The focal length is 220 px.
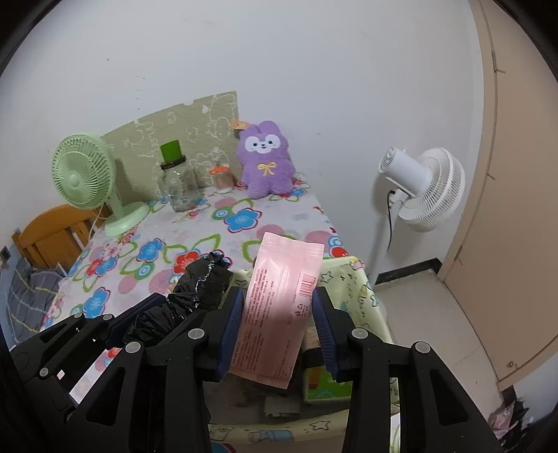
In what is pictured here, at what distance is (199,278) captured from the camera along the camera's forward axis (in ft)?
0.457

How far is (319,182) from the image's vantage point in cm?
70.2

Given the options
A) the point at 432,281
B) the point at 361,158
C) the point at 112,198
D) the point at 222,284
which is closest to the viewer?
the point at 222,284

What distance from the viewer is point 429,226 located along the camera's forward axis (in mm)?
515

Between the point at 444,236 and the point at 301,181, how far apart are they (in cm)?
95.2

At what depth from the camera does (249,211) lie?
0.496m

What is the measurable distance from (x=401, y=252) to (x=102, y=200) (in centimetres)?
126.0

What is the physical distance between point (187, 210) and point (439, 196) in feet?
2.250

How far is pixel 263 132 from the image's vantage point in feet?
1.753

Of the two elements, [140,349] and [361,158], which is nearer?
[140,349]

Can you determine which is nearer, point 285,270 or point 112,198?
point 285,270

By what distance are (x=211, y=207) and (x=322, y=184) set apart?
15.00 inches

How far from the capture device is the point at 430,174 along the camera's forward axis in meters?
0.501

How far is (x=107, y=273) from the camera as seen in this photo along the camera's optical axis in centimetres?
37.4

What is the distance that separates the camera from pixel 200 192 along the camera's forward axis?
0.628m

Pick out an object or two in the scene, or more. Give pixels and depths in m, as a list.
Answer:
- white standing fan (422, 188): 0.521 m
- flat pink packet (279, 306): 0.118 m
- black roll (199, 289): 0.136 m

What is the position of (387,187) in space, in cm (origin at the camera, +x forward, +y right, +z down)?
(73.8, 42.7, -20.0)

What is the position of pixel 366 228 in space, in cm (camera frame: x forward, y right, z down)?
(84.9, 37.4, -4.2)
